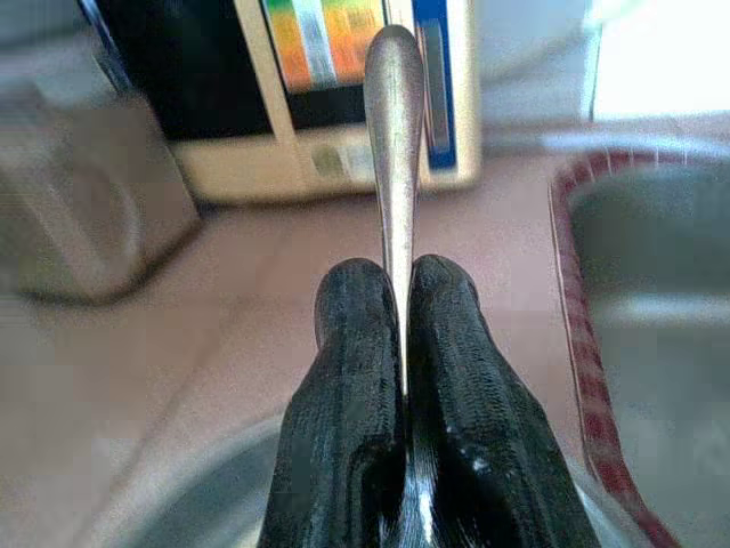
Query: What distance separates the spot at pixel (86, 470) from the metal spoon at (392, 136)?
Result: 19.5 cm.
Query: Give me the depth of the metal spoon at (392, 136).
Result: 10.7 cm.
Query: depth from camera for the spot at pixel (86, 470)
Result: 19.7 cm.
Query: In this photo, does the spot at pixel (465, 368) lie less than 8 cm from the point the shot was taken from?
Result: Yep.
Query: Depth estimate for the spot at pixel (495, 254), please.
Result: 26.6 cm.
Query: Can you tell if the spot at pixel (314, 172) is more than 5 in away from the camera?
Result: Yep.
